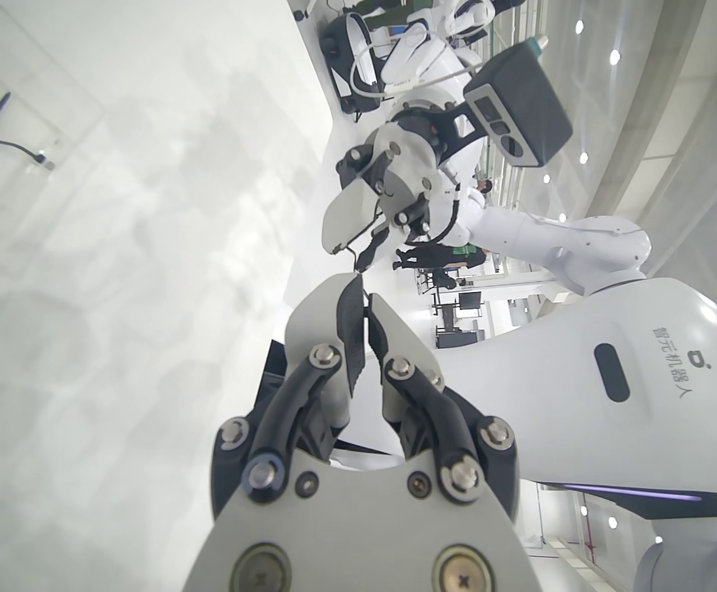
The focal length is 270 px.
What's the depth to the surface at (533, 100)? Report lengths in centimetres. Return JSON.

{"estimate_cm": 14.2}

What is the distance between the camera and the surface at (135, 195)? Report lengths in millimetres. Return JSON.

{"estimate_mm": 192}

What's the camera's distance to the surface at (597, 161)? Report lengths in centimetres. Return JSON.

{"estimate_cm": 423.2}

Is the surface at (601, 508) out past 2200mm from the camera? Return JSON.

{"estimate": true}

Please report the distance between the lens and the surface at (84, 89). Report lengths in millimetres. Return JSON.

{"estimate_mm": 158}

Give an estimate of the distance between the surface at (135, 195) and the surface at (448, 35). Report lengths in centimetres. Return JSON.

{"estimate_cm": 238.4}

